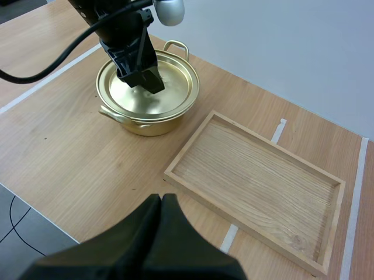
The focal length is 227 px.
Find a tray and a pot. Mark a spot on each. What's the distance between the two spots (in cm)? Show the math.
Tray: pixel (257, 181), depth: about 37.6 cm
Pot: pixel (146, 127), depth: about 36.9 cm
Gap in the image plane: about 20.3 cm
Depth gap = 37.6 - 36.9 = 0.7 cm
Distance = sqrt(gap in the image plane^2 + depth gap^2) = sqrt(20.3^2 + 0.7^2) = 20.3 cm
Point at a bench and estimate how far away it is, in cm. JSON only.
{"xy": [70, 169], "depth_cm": 35.7}
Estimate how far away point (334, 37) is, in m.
0.368
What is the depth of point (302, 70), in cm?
43.6
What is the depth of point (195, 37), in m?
0.511
